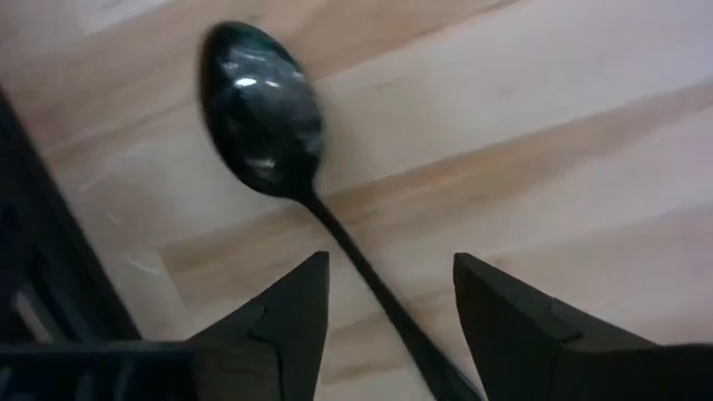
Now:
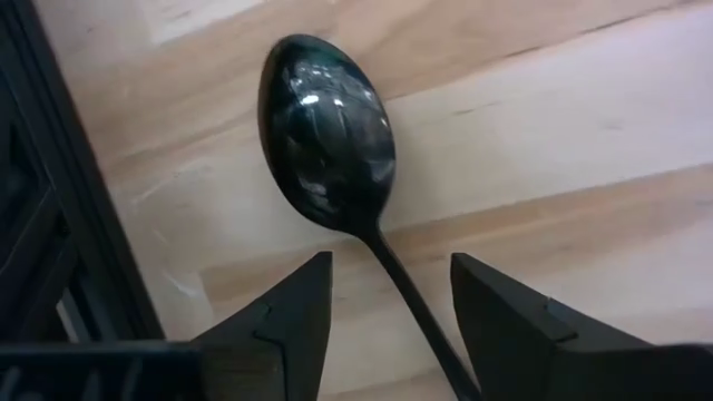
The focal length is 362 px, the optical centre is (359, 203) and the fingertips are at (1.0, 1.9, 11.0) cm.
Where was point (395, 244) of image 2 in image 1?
[333, 206]
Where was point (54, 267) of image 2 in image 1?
[9, 260]
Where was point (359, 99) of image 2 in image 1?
[291, 80]
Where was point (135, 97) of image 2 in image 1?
[71, 86]
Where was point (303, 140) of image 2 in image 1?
[242, 120]
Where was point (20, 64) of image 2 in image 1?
out of view
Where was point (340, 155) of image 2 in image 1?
[277, 131]
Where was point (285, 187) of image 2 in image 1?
[229, 162]
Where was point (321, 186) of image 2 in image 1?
[262, 161]
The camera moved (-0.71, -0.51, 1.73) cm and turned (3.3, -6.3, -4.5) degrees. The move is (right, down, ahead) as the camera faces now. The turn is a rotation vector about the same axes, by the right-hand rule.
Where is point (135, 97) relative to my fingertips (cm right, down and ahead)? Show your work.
In image 1: (71, 86)
Lens distortion: small
Without the rotation = (71, 86) rotated by (-3.3, 6.3, 4.5) degrees = (143, 98)
Disparity in x = 143 − 135 = 8 px, too small to triangulate
Depth by eye ≈ 14.2 cm
Right of the camera = (x − centre x) × depth / focal length = (135 − 359) × 14.2 / 362 = -8.8 cm
Down from the camera = (y − centre y) × depth / focal length = (97 − 203) × 14.2 / 362 = -4.2 cm
From the fingertips = (right, down, depth) − fingertips = (-8.8, -4.2, 14.2) − (1.0, 1.9, 11.0) = (-9.8, -6.1, 3.2) cm
Would the fingertips close on that exact spot? no
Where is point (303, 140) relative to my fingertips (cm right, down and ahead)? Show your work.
In image 1: (242, 120)
Lens distortion: small
Without the rotation = (242, 120) rotated by (-3.3, 6.3, 4.5) degrees = (291, 137)
Disparity in x = 291 − 303 = -12 px
Pixels from centre = 291 − 359 = -68 px
Depth = (focal length × move right − pixels from centre × move ahead) / disparity = (362 × (-0.71) − (-68) × 1.73) / (-12) = (-257.02 − (-117.64)) / (-12) = -139.38 / (-12) = 11.6 cm
Right of the camera = (x − centre x) × depth / focal length = (303 − 359) × 11.6 / 362 = -1.8 cm
Down from the camera = (y − centre y) × depth / focal length = (140 − 203) × 11.6 / 362 = -2.0 cm
From the fingertips = (right, down, depth) − fingertips = (-1.8, -2.0, 11.6) − (1.0, 1.9, 11.0) = (-2.8, -3.9, 0.6) cm
Would the fingertips close on that exact spot? no
